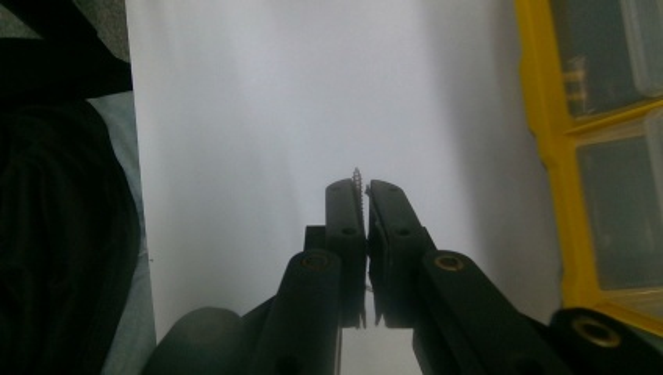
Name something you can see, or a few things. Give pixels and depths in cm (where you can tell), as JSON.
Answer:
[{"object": "organizer", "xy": [594, 157], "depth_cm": 22.0}, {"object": "thin screw", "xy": [357, 175]}]

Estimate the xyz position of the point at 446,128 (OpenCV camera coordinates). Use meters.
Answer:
(0.088, -0.044, 0.258)

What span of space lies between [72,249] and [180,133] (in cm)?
15.1

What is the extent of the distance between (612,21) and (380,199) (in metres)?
0.204

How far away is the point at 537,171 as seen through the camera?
257 mm

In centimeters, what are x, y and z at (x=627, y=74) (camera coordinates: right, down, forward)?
(16.6, -6.3, 18.9)

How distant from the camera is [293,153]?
25.6 centimetres

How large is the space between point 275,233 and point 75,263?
18.9cm

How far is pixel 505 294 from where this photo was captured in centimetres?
25.1

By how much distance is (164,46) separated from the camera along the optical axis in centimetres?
25.9

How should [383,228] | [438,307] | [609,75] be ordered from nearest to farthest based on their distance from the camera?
1. [438,307]
2. [383,228]
3. [609,75]

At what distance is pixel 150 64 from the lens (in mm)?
258

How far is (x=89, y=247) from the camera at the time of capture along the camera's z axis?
0.302 m

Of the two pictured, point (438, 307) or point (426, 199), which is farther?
point (426, 199)

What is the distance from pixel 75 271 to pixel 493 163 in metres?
0.359

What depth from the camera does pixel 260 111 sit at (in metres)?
0.258

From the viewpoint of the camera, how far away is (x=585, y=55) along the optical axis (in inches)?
8.46

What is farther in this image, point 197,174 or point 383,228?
point 197,174
